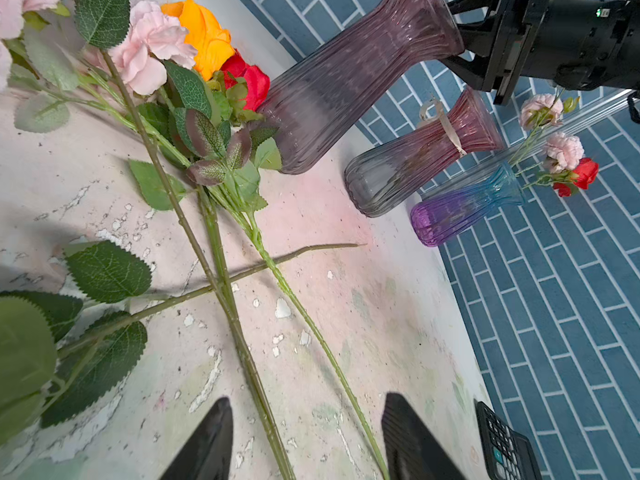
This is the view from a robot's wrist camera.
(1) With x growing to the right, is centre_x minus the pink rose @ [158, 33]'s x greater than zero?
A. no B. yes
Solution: B.
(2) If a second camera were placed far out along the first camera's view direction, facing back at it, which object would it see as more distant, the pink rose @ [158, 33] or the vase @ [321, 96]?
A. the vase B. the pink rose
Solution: B.
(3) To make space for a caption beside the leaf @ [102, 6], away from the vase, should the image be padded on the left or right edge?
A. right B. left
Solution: B.
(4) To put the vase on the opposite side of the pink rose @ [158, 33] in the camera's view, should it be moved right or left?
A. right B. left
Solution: B.
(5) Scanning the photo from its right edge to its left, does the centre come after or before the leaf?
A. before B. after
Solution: A.
